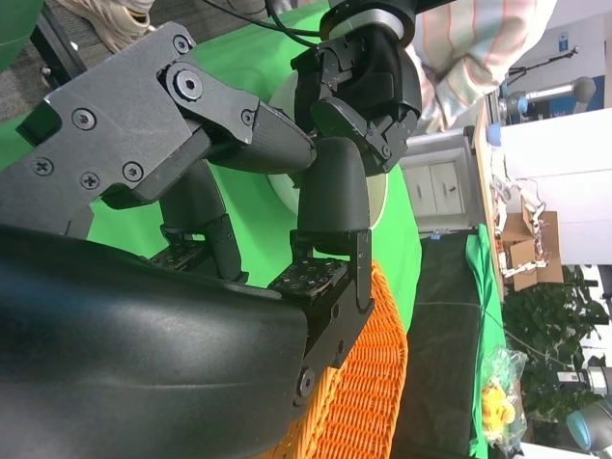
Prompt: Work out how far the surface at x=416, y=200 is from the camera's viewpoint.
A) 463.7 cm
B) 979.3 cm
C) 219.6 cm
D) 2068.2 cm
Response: C) 219.6 cm

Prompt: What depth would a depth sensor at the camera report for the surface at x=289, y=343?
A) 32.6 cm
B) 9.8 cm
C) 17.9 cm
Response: B) 9.8 cm

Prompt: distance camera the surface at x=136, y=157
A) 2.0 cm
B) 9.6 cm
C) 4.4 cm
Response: B) 9.6 cm

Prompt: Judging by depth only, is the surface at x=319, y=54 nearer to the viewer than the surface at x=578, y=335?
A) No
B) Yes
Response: B) Yes

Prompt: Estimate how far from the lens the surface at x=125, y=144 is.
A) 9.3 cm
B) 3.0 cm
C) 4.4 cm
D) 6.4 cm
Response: A) 9.3 cm

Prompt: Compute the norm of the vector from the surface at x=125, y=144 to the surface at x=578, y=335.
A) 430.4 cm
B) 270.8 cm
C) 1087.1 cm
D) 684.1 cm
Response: A) 430.4 cm

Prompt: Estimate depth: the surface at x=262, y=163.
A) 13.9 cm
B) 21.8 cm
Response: A) 13.9 cm

